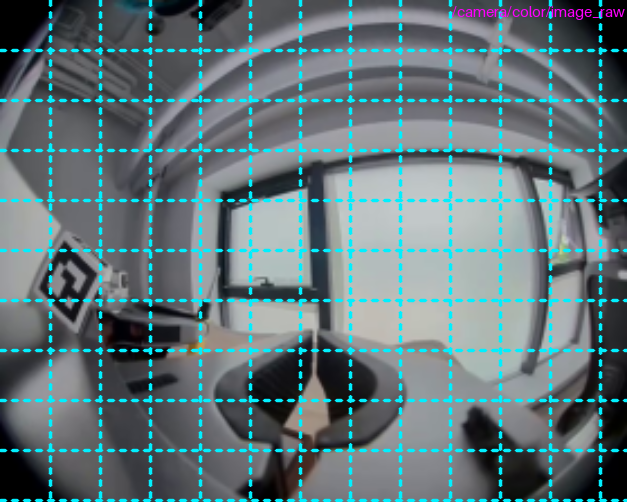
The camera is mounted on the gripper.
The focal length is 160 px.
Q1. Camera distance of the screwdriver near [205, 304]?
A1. 16.8cm

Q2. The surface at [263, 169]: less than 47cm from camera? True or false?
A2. False

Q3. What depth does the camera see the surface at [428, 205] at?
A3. 84.6cm

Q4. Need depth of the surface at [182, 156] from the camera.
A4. 101.0cm

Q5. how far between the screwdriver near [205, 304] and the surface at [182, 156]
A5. 158.6cm

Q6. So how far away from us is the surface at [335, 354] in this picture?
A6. 8.2cm

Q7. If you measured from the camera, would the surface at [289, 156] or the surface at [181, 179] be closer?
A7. The surface at [289, 156]

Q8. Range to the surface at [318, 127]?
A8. 75.2cm

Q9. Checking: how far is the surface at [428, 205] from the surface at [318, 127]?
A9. 82.2cm

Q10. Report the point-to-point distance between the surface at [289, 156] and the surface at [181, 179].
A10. 114.5cm

